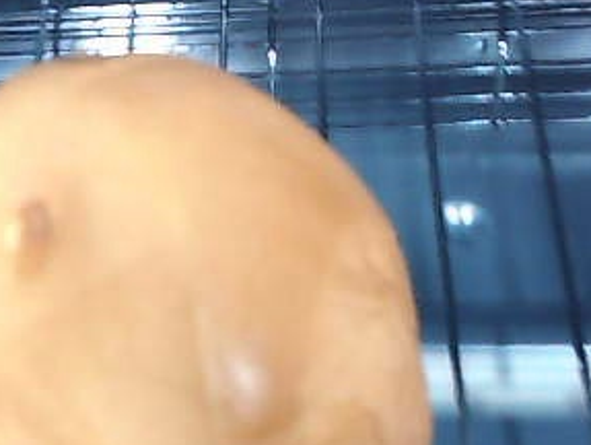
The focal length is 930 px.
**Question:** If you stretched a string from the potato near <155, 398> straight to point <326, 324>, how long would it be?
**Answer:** approx 1.8 cm

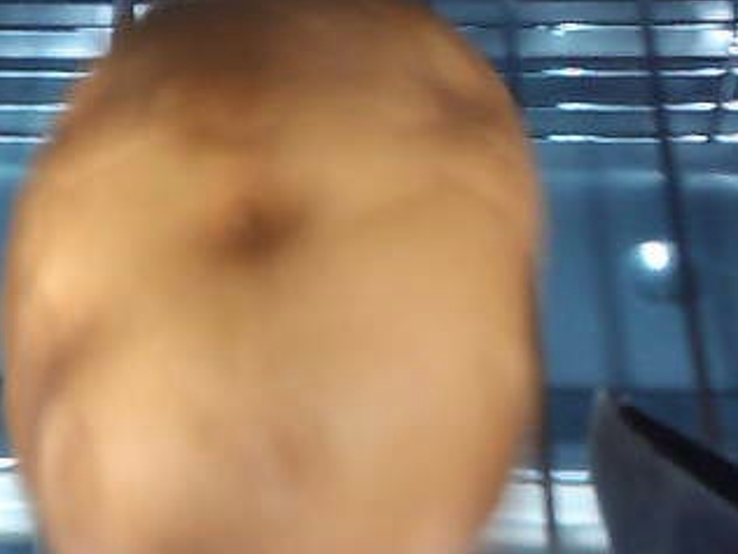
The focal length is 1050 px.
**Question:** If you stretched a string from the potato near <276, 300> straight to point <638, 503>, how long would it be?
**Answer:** approx 5.0 cm

